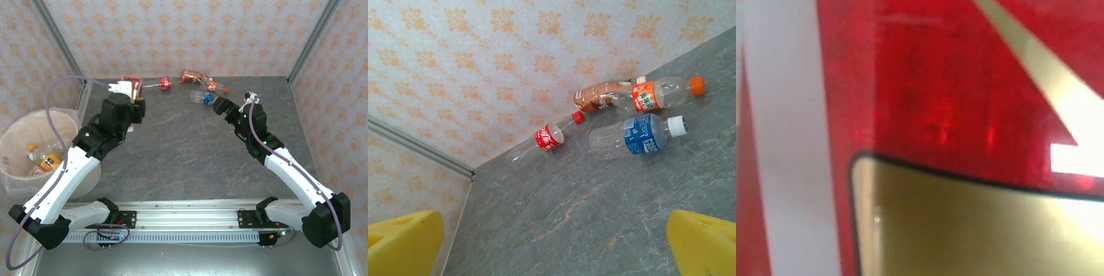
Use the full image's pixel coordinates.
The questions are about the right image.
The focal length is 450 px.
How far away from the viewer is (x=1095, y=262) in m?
0.05

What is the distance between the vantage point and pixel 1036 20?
0.185 ft

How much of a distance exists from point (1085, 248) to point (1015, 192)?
11mm

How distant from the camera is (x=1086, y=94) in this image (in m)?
0.06

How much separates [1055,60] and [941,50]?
1.4cm

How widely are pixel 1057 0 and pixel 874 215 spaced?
0.114 feet

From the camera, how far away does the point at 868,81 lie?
5.7 centimetres

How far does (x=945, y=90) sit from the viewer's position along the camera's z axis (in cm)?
5.6

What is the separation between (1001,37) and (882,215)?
2.6 centimetres

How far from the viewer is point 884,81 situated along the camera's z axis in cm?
5.7

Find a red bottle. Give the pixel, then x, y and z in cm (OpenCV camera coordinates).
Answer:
(1026, 184), at (1.3, 0.6, 5.5)

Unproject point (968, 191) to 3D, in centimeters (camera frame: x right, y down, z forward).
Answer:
(0.6, 0.7, 5.5)

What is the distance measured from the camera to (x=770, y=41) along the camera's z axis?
0.06 metres

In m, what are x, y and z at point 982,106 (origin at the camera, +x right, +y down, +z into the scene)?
(0.008, -0.004, 0.056)

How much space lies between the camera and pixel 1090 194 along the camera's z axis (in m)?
0.06
